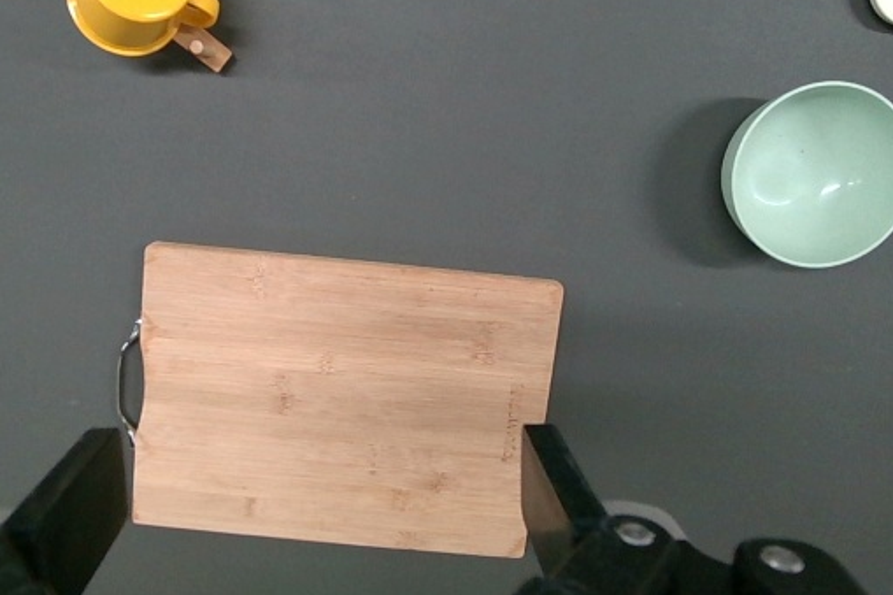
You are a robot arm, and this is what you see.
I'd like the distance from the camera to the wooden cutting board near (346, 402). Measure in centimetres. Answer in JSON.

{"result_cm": 54.6}

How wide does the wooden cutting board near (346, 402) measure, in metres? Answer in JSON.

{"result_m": 0.320}

